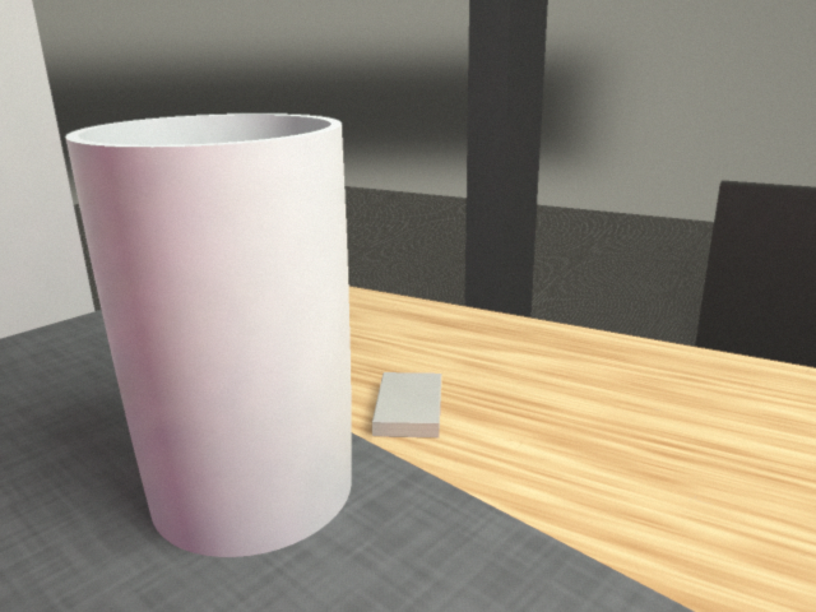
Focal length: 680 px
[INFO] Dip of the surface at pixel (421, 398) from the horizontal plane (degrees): 0
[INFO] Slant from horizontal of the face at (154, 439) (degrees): 88
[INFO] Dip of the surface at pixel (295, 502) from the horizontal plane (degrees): 87
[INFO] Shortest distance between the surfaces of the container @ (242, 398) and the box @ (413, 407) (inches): 0.9
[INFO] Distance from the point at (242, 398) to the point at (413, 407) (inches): 5.7
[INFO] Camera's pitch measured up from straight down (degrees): 68
